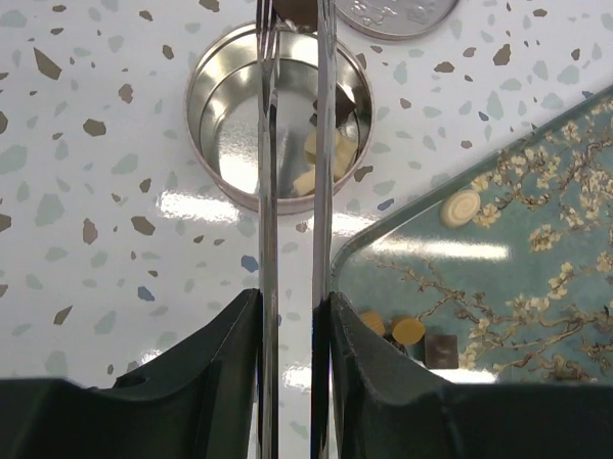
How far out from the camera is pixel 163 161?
1.094 ft

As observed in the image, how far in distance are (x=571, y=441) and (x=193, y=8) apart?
1.310 feet

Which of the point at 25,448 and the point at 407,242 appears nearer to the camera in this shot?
the point at 25,448

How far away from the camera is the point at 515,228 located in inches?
13.43

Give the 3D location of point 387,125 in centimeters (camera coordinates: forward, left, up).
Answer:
(35.0, -7.1, 9.2)

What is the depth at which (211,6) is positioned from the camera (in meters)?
0.350

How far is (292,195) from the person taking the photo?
0.330 meters

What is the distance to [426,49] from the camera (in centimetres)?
36.0

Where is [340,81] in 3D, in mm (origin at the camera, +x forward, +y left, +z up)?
(320, -27, 119)

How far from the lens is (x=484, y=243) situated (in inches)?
13.31

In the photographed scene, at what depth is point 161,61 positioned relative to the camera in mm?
342

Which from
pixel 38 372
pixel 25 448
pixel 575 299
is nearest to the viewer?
pixel 25 448

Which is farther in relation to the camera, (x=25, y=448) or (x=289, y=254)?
(x=289, y=254)

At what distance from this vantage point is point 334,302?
12.8 centimetres

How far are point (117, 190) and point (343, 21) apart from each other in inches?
9.64

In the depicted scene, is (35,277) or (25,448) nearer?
(25,448)

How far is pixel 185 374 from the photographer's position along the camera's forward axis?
7.4cm

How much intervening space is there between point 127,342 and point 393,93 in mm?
307

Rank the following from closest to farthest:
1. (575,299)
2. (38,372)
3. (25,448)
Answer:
(25,448) → (38,372) → (575,299)

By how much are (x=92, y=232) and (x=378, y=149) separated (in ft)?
0.810

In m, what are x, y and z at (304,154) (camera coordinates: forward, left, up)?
(0.338, 0.002, 0.063)

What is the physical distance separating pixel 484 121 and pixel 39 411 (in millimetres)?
389

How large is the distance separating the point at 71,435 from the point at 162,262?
306 millimetres
